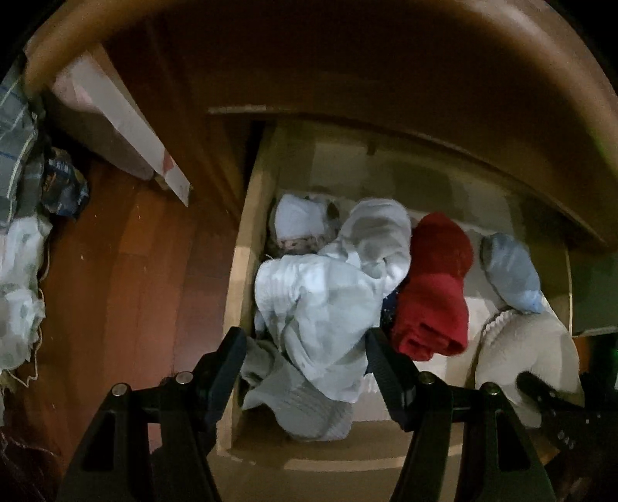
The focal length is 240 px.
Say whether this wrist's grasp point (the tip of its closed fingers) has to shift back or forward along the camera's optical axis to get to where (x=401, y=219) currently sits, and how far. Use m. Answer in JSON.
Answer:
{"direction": "forward", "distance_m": 0.032}

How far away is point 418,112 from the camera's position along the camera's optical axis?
73 millimetres

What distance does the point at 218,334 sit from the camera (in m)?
0.445

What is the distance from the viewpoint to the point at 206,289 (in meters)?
0.463

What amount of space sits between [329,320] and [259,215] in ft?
0.268

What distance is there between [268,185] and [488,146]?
0.144 metres

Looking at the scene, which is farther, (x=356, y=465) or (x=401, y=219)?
(x=401, y=219)

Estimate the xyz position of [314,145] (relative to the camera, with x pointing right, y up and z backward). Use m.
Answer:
(0.009, 0.129, -0.233)

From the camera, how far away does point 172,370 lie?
0.425 m

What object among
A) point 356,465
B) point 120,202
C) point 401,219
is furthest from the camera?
point 120,202

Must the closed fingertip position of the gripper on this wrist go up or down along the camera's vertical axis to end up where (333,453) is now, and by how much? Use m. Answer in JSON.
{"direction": "down", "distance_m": 0.091}

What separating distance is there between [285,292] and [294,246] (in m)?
0.042

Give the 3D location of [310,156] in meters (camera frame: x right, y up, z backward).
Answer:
(0.005, 0.114, -0.230)

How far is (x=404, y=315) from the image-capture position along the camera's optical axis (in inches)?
5.70

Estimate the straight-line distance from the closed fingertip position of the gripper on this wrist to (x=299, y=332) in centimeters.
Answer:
0.5

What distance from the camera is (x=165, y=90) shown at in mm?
64

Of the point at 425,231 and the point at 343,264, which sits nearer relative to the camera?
the point at 343,264

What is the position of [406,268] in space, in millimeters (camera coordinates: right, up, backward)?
(65, -2, -143)

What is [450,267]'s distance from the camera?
14.6 cm

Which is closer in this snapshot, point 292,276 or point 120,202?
point 292,276

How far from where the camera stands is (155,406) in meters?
0.061

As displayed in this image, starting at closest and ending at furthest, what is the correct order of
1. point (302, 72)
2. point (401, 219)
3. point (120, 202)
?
point (302, 72) → point (401, 219) → point (120, 202)

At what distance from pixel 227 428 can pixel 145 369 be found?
464mm

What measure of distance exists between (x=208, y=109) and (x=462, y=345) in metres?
0.188

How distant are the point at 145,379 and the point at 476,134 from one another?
65.2cm

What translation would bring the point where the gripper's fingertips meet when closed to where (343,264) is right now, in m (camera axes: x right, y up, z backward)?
(0.022, 0.035, -0.004)

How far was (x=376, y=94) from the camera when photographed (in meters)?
0.068
